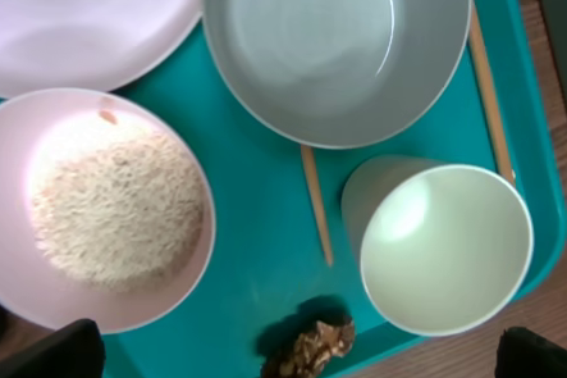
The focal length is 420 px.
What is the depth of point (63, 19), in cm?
20.7
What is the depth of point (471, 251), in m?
0.21
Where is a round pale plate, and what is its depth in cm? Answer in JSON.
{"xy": [14, 28], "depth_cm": 20.5}
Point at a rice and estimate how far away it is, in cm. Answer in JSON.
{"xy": [117, 196], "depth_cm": 22.0}
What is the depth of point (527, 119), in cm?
24.0
